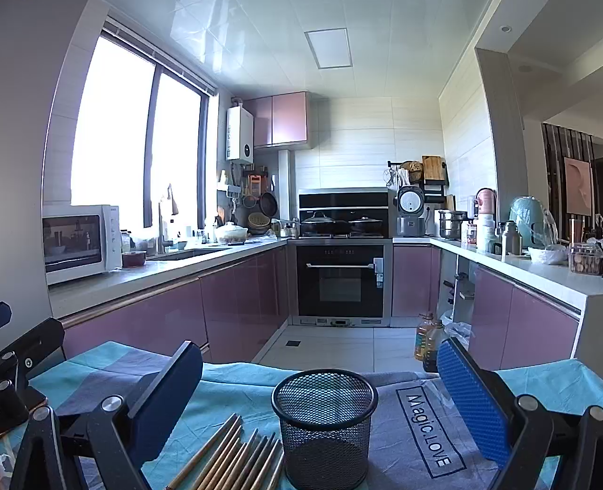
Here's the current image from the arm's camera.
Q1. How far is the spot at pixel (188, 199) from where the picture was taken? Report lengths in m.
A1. 2.271 meters.

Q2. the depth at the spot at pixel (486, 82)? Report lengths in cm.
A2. 141.3 centimeters.

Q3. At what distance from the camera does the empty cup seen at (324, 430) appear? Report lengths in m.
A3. 0.173 meters.

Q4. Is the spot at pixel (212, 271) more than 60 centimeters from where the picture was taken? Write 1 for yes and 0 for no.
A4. 1

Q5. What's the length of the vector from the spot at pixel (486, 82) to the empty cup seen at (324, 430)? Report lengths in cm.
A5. 211.3 centimeters.

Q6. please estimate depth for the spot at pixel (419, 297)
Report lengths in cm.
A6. 228.4 centimeters.

